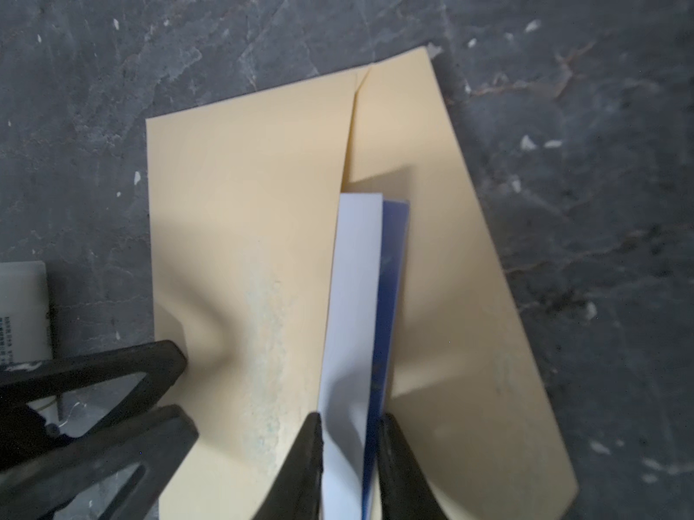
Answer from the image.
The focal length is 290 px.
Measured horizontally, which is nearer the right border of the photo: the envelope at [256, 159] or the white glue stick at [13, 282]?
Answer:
The envelope
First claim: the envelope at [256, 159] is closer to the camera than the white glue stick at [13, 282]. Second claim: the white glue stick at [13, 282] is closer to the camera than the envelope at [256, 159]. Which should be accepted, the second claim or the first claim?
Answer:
The first claim
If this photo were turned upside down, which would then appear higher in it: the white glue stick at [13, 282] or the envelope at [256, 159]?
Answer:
The white glue stick
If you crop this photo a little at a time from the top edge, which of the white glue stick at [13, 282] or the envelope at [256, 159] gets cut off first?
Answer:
The envelope
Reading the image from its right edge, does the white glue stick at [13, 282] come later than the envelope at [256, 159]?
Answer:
Yes
